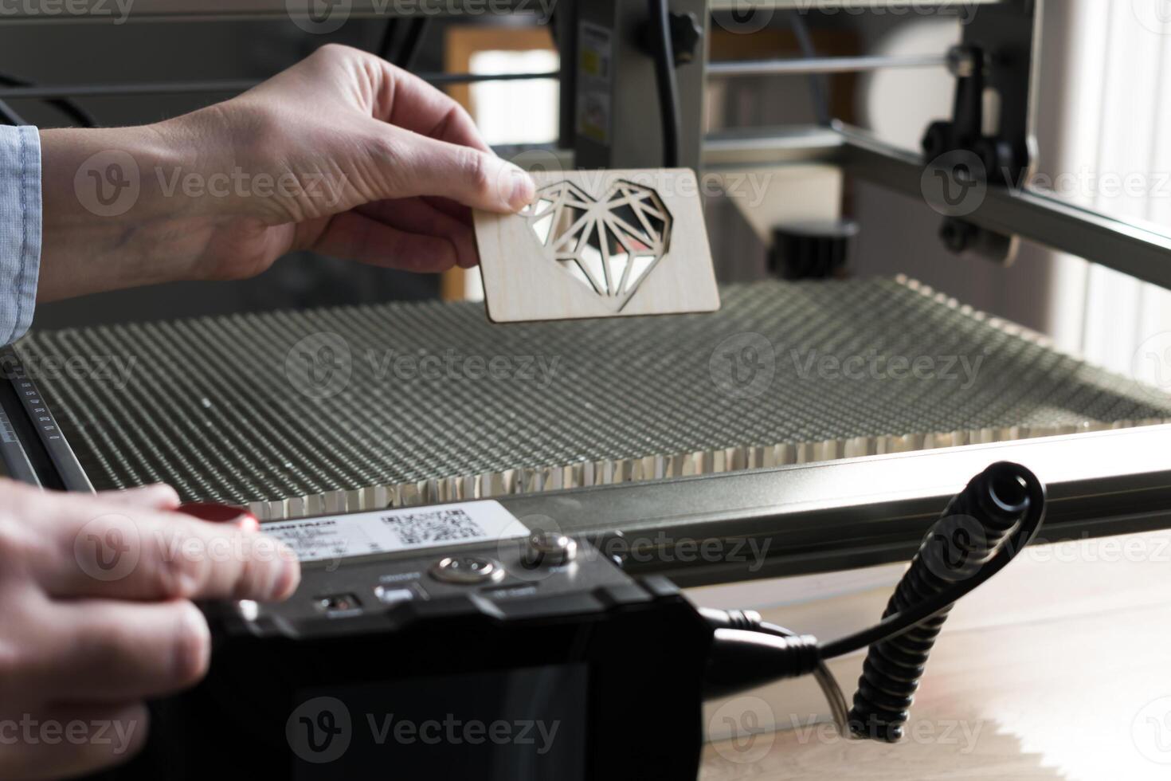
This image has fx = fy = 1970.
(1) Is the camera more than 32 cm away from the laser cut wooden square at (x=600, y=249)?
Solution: yes
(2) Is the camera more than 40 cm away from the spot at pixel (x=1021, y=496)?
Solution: yes
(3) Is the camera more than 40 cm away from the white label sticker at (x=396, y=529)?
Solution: yes
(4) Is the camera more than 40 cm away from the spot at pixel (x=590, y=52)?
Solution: yes
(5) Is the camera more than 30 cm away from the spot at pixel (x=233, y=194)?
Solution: yes
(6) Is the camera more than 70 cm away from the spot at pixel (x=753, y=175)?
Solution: yes
